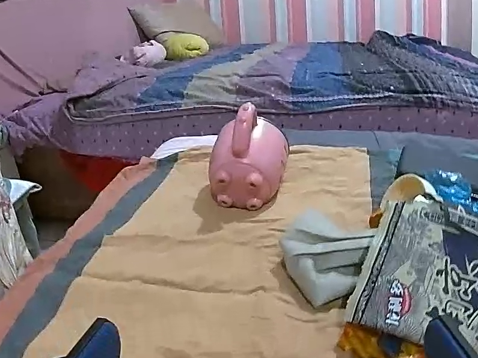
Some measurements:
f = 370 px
Prompt: Scanning this image right to left, as in Arabic, would you reach the folded grey cloth at column 318, row 263 after or before the centre?
(A) after
(B) before
Response: (B)

Prompt: After the wrist spins the camera 360 degrees about its viewing axis, where does the folded grey cloth at column 318, row 263 appear, right or left?
(A) right
(B) left
Response: (A)

